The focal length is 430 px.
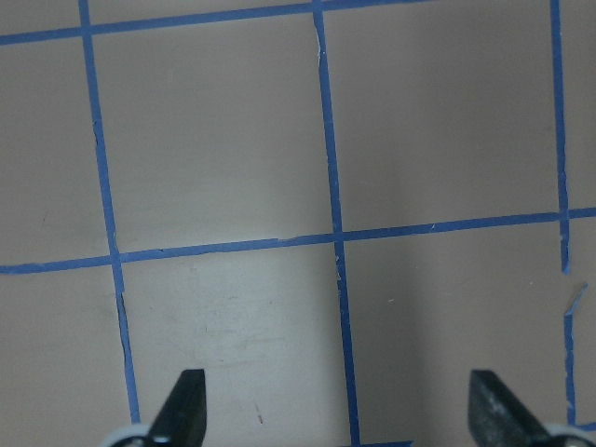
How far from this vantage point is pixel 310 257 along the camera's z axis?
46.3 centimetres

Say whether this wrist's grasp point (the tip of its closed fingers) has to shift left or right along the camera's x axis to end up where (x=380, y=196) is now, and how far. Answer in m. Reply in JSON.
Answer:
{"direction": "right", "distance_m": 0.071}

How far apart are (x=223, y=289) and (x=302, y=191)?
13.6 cm

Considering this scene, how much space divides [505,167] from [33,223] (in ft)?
1.665

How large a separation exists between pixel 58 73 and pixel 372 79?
32.9cm

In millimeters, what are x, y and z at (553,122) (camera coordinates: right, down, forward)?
(265, -106, 452)

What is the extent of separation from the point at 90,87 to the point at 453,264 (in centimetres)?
42.8

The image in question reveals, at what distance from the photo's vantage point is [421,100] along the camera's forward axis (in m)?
0.451

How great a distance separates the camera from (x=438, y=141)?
17.88 inches

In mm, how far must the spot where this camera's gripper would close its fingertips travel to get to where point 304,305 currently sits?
309

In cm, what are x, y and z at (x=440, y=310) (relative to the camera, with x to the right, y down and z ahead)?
(14.9, 9.5, 46.7)

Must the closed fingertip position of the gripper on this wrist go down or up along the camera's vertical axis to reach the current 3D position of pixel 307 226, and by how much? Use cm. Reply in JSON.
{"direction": "up", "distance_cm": 5.4}

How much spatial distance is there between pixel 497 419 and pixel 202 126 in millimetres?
400

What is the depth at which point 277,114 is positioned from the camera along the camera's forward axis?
0.452 meters

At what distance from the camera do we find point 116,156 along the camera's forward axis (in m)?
0.456

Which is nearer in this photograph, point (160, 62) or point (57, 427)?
point (160, 62)

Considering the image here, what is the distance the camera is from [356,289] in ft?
1.528

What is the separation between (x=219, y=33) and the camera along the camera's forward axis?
17.56 inches

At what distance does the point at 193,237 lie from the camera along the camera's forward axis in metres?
0.462

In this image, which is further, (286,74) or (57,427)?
(57,427)

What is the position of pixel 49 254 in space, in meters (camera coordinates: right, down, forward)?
(-0.272, 0.034, 0.464)

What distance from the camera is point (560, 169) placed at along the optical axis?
45.6cm

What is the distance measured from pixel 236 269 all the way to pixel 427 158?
0.236 metres

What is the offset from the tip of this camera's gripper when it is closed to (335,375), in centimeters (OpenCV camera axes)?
(2.5, 11.0, 31.2)
